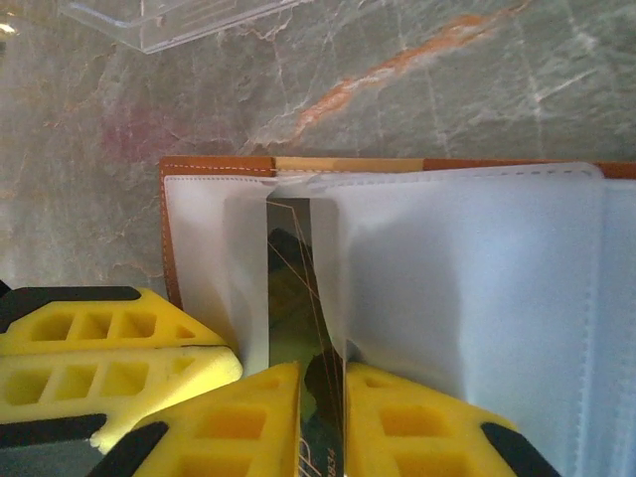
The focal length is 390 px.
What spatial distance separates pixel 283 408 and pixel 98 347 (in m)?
0.069

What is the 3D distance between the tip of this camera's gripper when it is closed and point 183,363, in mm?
43

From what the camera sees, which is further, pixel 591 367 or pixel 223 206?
pixel 223 206

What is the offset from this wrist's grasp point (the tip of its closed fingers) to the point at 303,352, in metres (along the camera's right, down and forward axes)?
(-0.005, -0.005, 0.007)

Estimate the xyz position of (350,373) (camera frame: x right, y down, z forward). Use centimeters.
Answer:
(0.6, 2.9, 8.2)

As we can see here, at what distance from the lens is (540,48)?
2.74 inches

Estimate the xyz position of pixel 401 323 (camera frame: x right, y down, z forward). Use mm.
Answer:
(17, 19, 82)

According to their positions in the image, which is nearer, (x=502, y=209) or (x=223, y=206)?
(x=502, y=209)

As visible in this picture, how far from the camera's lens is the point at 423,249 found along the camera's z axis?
7.7cm

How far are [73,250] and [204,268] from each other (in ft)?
0.516

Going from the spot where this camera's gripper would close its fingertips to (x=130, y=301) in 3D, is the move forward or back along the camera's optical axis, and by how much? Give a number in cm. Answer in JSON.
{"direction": "forward", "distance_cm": 3.1}

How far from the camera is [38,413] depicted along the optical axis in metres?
0.092

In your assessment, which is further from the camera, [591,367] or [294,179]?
[294,179]

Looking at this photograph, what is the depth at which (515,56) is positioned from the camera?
0.072m

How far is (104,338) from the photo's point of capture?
120 mm

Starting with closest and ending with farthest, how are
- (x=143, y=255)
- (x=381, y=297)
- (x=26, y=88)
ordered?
(x=381, y=297) < (x=143, y=255) < (x=26, y=88)

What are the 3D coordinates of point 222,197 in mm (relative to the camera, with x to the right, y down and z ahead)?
(-31, -12, 121)

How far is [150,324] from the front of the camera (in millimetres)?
123

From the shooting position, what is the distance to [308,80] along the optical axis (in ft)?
0.345

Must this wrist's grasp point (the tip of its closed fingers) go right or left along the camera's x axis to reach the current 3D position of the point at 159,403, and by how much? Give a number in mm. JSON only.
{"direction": "left", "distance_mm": 42}

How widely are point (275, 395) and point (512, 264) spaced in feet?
0.161

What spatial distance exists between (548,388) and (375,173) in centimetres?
5.4

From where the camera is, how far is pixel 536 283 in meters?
0.066

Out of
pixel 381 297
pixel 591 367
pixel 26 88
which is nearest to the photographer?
pixel 591 367

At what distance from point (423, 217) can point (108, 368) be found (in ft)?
0.298

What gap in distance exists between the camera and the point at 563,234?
0.063 metres
